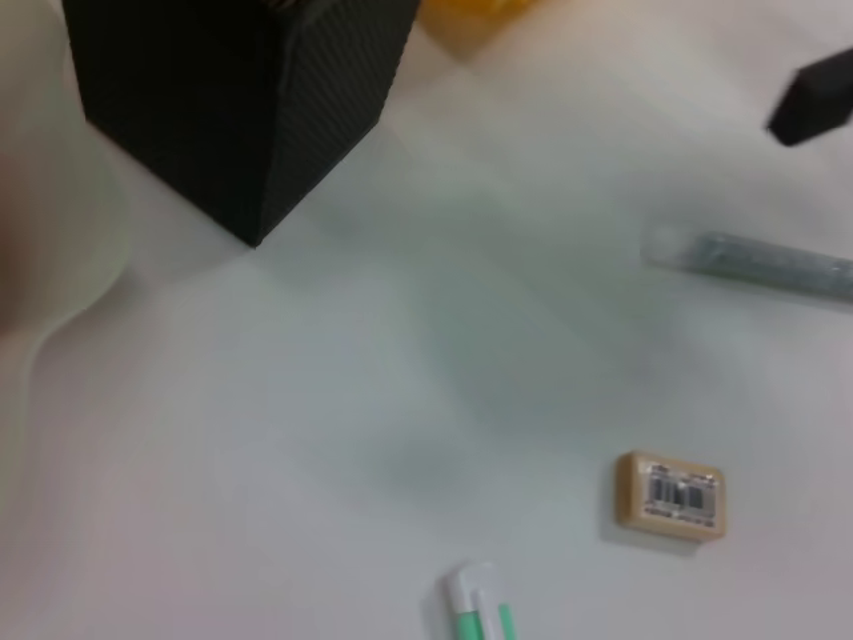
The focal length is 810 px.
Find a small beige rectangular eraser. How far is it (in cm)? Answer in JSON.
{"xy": [668, 496], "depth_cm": 25.0}
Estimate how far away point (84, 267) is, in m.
0.208
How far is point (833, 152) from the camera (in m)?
0.337
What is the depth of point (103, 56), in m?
0.223
